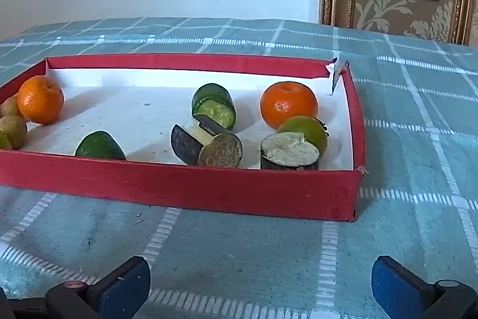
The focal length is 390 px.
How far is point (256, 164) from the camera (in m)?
0.260
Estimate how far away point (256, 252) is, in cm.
19.4
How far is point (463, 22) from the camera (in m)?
0.859
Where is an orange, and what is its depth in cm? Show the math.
Pixel: (284, 100)
Edges: (260, 110), (313, 94)
Size in pixels = sqrt((313 - 260)^2 + (110 - 94)^2) = 55 px
Physical size ≈ 4.2 cm
Distance = focal length * physical size / size in pixels = 390 * 4.2 / 55 = 29.8 cm
